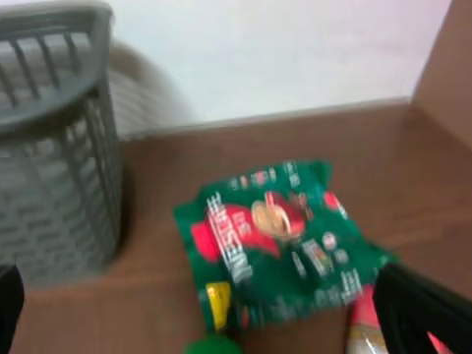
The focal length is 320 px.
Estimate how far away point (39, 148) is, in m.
0.252
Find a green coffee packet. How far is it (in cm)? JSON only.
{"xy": [285, 261], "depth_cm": 36.1}
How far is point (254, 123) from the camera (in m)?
0.671
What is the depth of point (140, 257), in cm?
44.9
